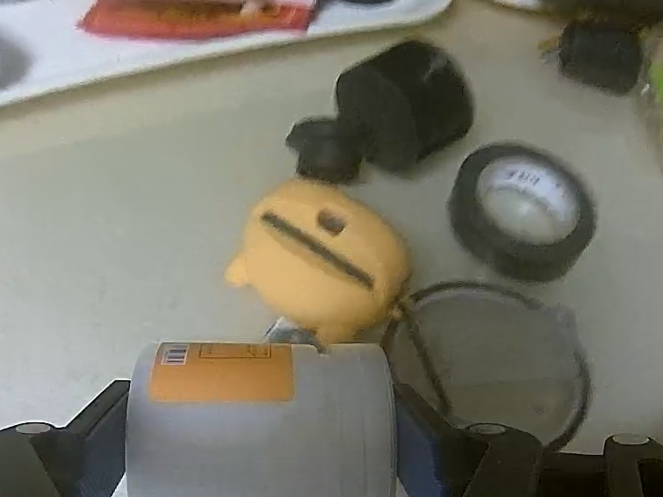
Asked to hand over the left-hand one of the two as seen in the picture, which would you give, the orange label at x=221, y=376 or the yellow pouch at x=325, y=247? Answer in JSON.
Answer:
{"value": "the orange label"}
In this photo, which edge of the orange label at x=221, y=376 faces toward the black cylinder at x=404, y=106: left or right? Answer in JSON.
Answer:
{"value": "right"}
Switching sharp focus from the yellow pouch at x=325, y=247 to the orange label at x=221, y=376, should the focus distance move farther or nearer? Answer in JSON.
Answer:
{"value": "nearer"}
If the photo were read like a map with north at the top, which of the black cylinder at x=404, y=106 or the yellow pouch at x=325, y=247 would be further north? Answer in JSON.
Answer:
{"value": "the black cylinder"}
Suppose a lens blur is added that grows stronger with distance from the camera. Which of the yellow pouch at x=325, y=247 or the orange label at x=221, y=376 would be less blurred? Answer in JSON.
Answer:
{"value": "the orange label"}
